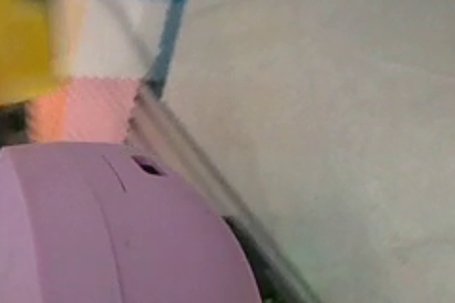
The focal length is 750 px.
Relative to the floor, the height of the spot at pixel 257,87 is 0 inches.
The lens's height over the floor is 12 inches.
